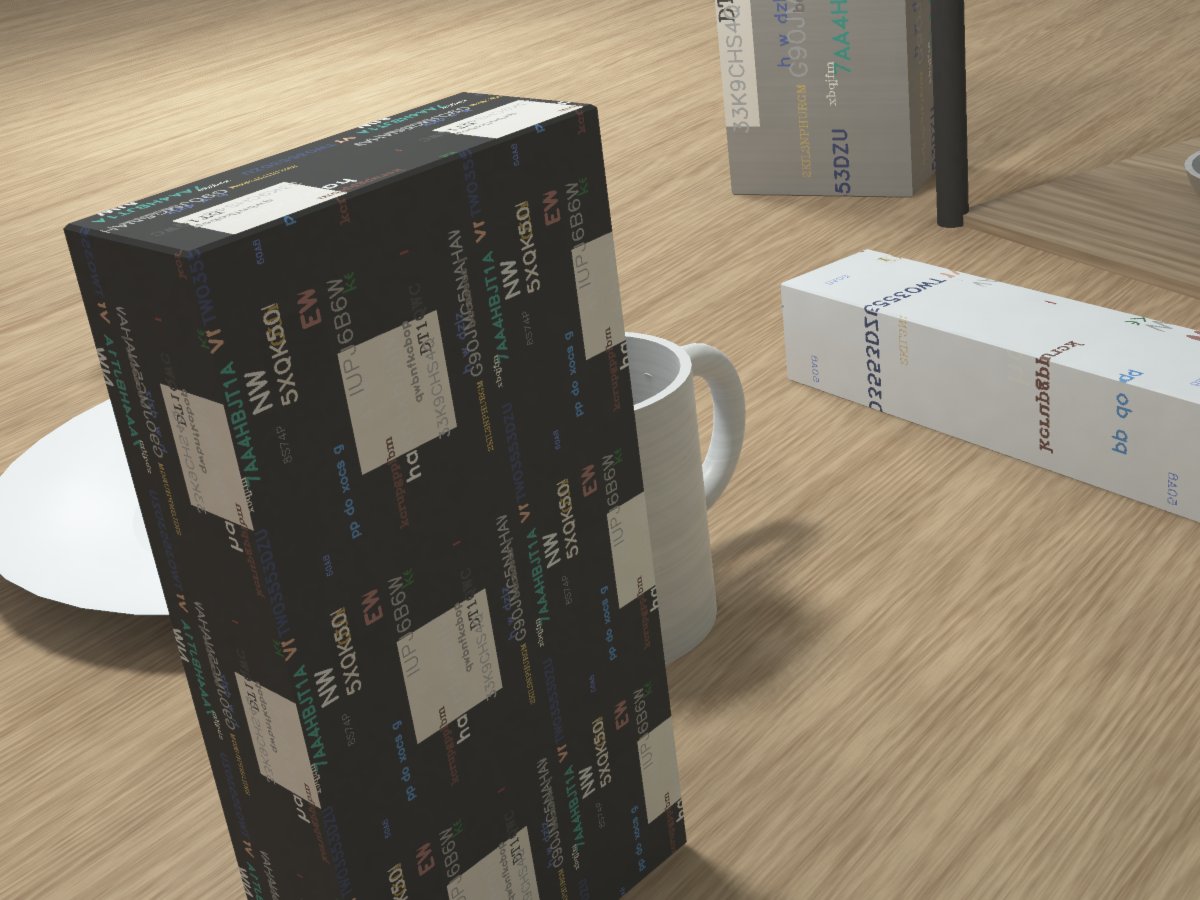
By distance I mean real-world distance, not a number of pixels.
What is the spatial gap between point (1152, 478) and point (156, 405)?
1.078 ft

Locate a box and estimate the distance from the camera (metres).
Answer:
(401,504), 0.285 metres

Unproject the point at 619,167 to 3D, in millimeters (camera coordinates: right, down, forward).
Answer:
(11, -165, 925)

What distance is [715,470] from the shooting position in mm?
491

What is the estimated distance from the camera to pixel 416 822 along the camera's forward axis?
30.5 cm

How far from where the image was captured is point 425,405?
284mm

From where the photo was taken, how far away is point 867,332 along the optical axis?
56.8 centimetres

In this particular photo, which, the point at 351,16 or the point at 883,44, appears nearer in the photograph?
the point at 883,44

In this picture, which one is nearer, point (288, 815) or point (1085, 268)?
point (288, 815)

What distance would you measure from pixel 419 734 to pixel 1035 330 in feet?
0.99

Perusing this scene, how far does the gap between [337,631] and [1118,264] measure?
19.15 inches

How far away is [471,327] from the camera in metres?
0.29

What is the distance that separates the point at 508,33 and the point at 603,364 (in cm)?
110.0

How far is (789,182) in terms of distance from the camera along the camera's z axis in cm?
83.0

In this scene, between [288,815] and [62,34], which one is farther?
[62,34]

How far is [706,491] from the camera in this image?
19.21 inches

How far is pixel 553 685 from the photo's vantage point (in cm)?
32.6

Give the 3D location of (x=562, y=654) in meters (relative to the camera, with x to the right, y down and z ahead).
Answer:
(-0.008, 0.042, 0.326)
